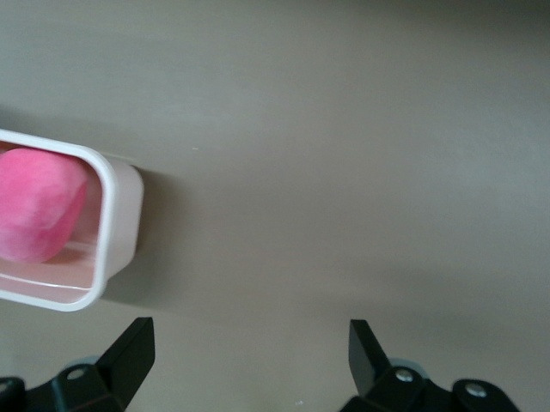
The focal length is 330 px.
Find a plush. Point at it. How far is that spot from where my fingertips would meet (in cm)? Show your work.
Where the fingertips would meet: at (255, 328), depth ≈ 16.4 cm
Plush: at (43, 184), depth ≈ 46.0 cm
Ahead = object depth − fingertip depth = 46.0 − 16.4 = 29.6 cm
Right of the fingertips ≈ -31.6 cm
Down from the fingertips ≈ -9.2 cm
Straight-line distance = √(ahead² + right² + down²) = √(29.6² + (-31.6)² + (-9.2)²) = 44.3 cm
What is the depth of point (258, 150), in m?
0.557
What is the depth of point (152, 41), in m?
0.552
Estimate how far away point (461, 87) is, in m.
0.521
